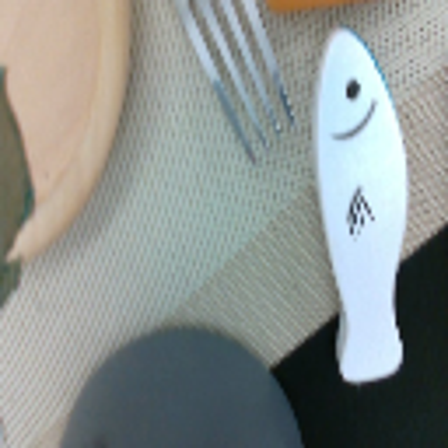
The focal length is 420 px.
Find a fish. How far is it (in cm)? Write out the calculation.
Position in the image: (358, 141)
Edge pixels: (320, 209), (407, 200)
Size in the image = √((407 - 320)² + (209 - 200)²) = 87 px
Physical size ≈ 3.3 cm
Depth = focal length · physical size / size in the image = 420 · 3.3 / 87 = 15.9 cm
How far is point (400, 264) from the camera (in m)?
0.182
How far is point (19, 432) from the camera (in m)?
0.203
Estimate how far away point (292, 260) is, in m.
0.178
